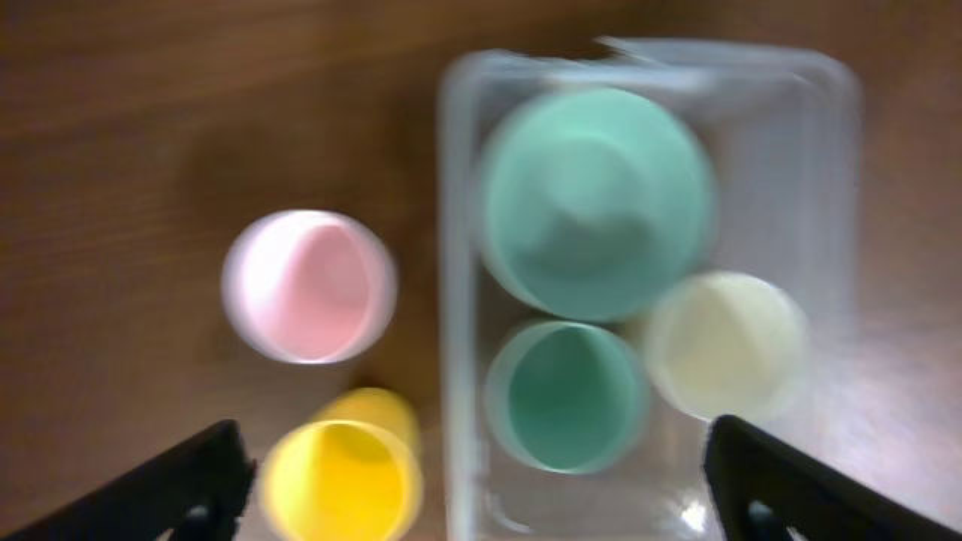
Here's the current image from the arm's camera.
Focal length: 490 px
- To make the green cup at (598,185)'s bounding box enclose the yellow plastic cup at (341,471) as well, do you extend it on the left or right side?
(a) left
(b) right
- a
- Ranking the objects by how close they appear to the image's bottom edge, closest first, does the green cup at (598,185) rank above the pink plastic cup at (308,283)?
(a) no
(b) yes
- a
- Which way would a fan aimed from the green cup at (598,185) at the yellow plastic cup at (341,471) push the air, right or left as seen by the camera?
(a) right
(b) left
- b
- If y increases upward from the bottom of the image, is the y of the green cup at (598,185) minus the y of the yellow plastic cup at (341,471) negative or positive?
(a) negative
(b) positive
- b
